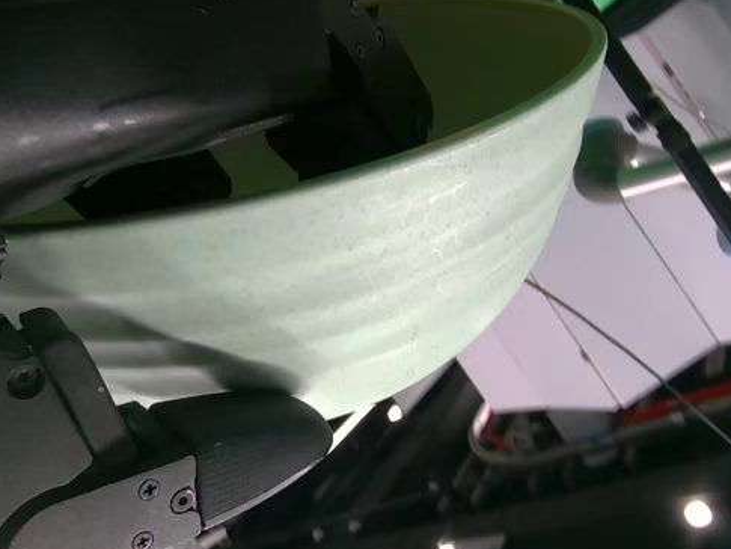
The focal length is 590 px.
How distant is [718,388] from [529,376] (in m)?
2.507

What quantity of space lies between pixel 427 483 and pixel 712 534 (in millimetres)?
2260

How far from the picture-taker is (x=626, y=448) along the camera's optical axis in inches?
153.03

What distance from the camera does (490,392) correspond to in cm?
239.9

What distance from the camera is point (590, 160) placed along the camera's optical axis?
48.97 inches

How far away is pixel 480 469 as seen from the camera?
15.046ft

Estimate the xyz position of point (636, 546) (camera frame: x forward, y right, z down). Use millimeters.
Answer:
(3187, 1437, 1442)

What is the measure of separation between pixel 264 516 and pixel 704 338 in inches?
173.88

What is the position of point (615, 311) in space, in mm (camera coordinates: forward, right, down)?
(1921, 801, 118)

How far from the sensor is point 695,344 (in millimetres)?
1874

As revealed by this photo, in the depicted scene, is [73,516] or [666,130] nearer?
[73,516]

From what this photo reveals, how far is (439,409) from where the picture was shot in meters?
5.073

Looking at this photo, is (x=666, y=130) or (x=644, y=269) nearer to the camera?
(x=666, y=130)

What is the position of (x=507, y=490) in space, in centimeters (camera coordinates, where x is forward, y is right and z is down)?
(432.6, 102.0, 156.0)

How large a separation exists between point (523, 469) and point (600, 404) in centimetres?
260.9

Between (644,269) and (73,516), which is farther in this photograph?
(644,269)

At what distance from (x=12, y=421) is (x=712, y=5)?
1598 millimetres

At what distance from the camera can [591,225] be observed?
6.172 feet

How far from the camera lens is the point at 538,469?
4.255 meters

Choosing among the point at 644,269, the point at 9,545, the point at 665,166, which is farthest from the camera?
the point at 644,269

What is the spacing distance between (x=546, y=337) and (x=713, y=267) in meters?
0.541

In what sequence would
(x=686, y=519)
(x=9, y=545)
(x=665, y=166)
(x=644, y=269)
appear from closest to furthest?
(x=9, y=545) → (x=665, y=166) → (x=644, y=269) → (x=686, y=519)

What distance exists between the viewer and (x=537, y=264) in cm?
195.9
